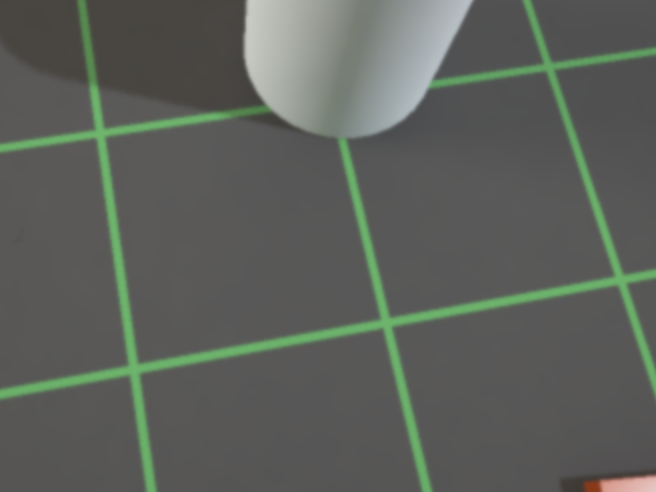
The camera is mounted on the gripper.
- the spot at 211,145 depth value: 0.131 m
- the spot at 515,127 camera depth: 0.139 m
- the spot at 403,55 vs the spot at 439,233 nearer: The spot at 403,55
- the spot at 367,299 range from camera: 0.127 m
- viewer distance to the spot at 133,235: 0.125 m
